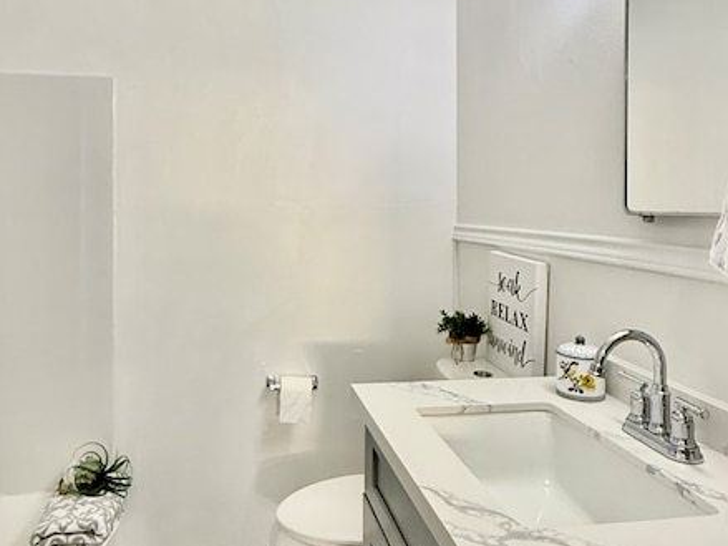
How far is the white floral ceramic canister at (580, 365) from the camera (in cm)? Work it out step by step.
Opposite edges: (580, 336), (580, 402)
True span ≈ 14.5 cm
Span in the image = 402 - 336 = 66 px
Focal length ≈ 660 px
Depth = focal length × true span / span in the image = 660 × 14.5 / 66 = 145.0 cm
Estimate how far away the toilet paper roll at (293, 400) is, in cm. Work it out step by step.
Opposite edges: (295, 375), (295, 425)
True span ≈ 17.4 cm
Span in the image = 425 - 375 = 50 px
Depth = focal length × true span / span in the image = 660 × 17.4 / 50 = 229.7 cm
